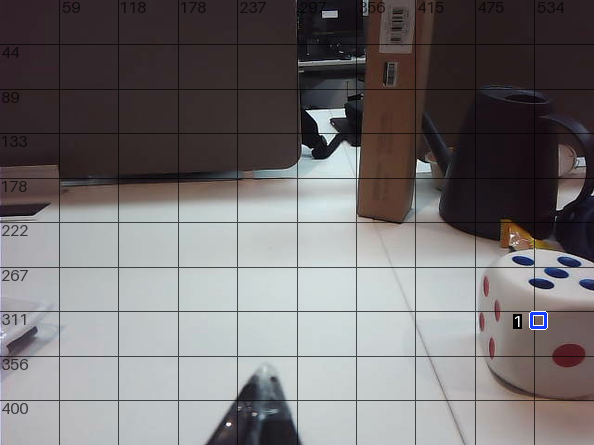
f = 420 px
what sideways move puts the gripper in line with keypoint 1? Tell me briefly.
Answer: For keypoint 1: 16.6 cm right.
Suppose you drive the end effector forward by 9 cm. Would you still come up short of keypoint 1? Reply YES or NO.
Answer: YES
